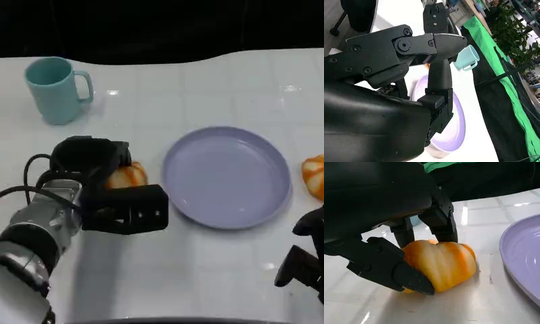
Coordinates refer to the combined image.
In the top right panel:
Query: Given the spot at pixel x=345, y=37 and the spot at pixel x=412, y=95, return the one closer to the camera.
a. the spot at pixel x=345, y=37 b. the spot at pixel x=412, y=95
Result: b. the spot at pixel x=412, y=95
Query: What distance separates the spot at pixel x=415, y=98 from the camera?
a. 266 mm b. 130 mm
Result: a. 266 mm
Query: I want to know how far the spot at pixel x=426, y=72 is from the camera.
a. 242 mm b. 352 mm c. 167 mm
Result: b. 352 mm
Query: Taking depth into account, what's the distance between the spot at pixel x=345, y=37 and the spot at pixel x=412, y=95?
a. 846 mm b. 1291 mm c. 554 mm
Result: a. 846 mm
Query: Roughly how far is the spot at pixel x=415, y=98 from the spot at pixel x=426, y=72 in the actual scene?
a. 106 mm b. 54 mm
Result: a. 106 mm
